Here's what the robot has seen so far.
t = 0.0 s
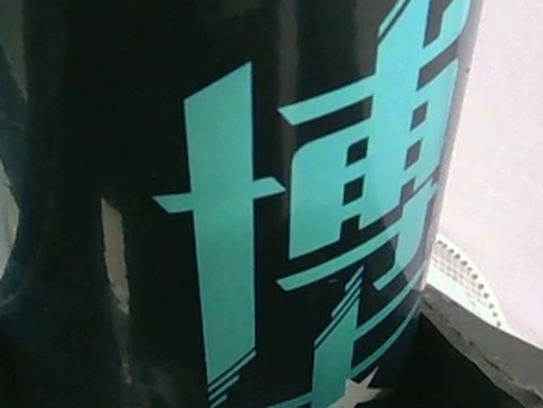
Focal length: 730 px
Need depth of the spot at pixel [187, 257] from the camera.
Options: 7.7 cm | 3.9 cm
7.7 cm
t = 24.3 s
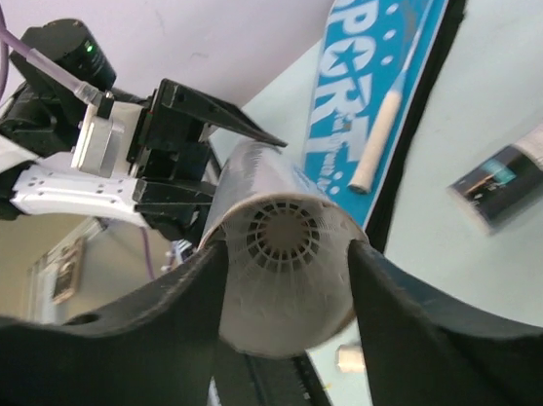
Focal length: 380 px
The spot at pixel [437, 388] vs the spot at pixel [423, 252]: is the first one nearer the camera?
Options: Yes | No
Yes
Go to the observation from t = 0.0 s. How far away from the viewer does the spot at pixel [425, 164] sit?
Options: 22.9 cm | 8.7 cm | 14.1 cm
8.7 cm
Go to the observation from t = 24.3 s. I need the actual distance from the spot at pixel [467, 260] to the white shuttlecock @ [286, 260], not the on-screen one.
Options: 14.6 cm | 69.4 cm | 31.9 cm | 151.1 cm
31.9 cm
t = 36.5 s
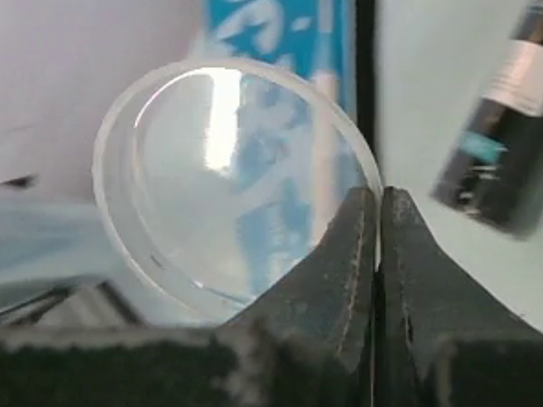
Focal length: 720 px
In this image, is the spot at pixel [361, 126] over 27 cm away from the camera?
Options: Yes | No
Yes
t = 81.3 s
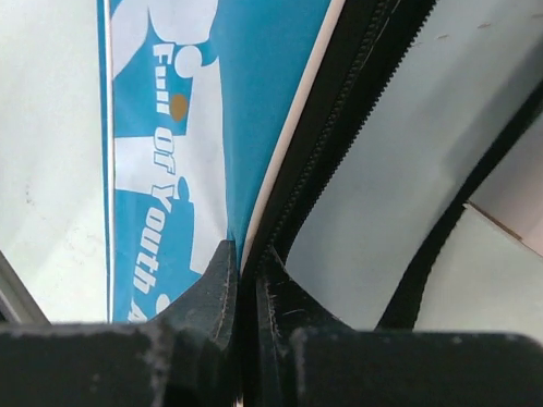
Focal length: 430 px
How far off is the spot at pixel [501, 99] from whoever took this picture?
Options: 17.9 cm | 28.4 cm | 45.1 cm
17.9 cm
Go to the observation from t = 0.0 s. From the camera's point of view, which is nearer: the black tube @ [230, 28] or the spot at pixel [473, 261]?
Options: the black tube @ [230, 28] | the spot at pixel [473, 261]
the black tube @ [230, 28]
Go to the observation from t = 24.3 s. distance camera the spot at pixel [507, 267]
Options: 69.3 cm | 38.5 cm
38.5 cm
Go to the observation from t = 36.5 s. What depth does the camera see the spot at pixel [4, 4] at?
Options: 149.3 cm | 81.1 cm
81.1 cm
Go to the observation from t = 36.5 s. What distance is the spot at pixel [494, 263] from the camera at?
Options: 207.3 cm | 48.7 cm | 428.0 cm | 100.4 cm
48.7 cm
